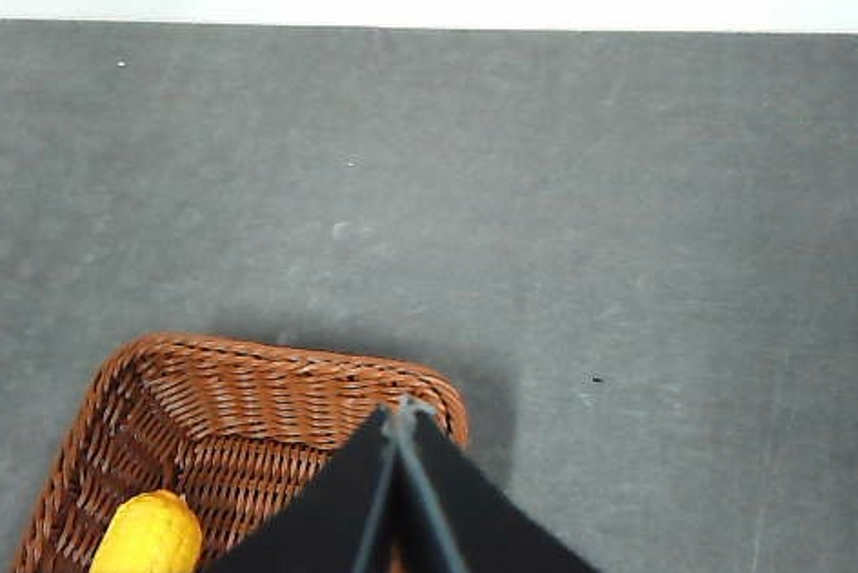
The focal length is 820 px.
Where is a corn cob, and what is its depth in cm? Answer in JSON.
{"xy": [148, 539], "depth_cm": 37.7}
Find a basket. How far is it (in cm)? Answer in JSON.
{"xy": [231, 399], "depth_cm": 43.4}
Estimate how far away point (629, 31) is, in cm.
60.5
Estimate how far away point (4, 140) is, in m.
0.609
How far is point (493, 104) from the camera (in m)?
0.583
